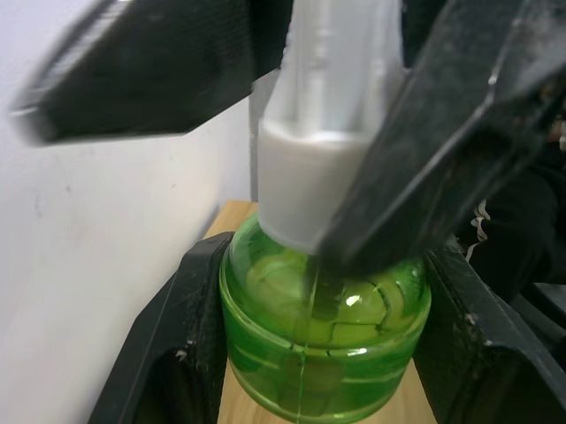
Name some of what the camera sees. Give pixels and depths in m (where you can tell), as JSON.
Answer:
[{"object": "white cap", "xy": [327, 167]}, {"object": "bottle", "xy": [324, 330], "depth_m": 0.061}]

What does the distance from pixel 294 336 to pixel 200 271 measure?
0.074ft

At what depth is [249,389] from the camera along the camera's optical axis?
7.2 cm

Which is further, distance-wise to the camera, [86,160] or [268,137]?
[86,160]

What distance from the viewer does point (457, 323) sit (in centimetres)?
6.0

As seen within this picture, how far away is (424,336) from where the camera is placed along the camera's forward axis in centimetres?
7.1

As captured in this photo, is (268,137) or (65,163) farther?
(65,163)

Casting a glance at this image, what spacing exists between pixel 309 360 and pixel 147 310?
0.030 metres

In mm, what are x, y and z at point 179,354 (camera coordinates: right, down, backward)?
(-16, 23, -56)

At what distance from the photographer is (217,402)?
66 mm

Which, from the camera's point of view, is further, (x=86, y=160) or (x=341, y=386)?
(x=86, y=160)

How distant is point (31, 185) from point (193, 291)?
0.218 m

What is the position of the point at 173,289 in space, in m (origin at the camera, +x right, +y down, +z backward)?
(-0.020, 0.015, -0.066)

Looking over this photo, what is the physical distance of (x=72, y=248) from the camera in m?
0.267

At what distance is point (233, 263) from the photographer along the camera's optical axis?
0.069 metres

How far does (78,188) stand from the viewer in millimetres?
266

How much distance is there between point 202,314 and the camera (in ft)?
0.200
